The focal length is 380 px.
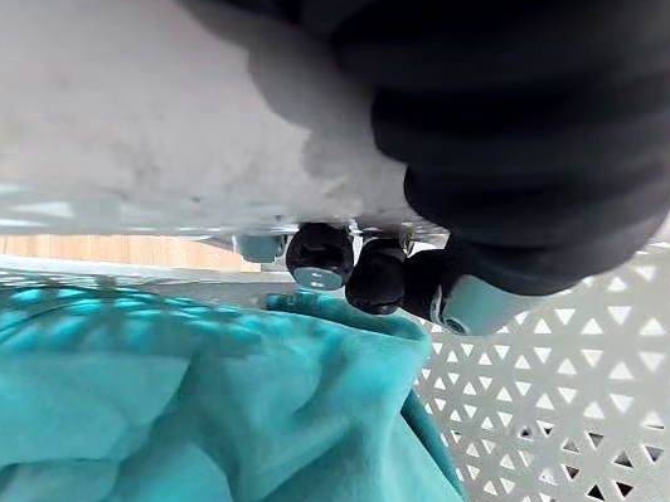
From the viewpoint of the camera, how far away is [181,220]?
83 millimetres

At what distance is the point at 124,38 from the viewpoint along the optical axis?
0.157ft

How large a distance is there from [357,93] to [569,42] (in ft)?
0.102

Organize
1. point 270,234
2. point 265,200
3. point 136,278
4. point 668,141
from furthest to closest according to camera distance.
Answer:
1. point 136,278
2. point 270,234
3. point 265,200
4. point 668,141

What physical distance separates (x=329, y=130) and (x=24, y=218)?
55mm

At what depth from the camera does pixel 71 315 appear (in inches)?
5.22

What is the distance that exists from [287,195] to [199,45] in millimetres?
34

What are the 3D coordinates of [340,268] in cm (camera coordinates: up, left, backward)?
(-0.5, -0.2, -10.5)

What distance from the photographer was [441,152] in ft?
0.180

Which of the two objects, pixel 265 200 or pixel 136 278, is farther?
pixel 136 278

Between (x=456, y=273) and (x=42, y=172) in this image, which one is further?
(x=456, y=273)

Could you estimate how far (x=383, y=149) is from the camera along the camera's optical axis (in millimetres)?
66

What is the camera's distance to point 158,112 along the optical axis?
0.055m

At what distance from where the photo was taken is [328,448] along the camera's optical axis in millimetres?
108

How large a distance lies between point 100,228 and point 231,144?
36 millimetres

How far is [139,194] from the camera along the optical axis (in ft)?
0.215

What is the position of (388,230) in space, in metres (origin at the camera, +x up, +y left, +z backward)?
(0.006, -0.016, -0.111)

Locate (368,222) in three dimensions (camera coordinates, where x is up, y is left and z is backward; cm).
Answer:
(0.8, -0.9, -10.3)

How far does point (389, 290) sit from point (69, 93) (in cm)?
8.4

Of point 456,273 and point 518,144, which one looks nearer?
point 518,144

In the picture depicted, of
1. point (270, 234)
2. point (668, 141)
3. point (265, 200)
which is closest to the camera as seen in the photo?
point (668, 141)

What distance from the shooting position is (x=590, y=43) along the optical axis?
0.040 metres

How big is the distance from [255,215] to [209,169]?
0.082 feet
